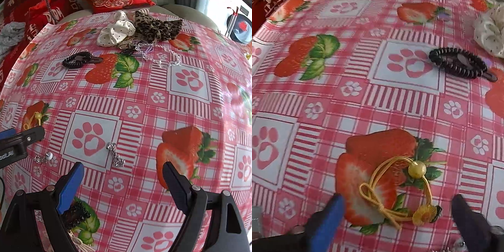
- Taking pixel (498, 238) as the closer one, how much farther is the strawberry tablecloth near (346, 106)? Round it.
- 10 cm
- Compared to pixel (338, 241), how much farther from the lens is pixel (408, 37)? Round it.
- 8 cm
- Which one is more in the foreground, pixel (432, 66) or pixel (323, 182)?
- Pixel (323, 182)
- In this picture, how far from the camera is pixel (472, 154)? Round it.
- 13 cm
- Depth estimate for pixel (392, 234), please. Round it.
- 11 cm
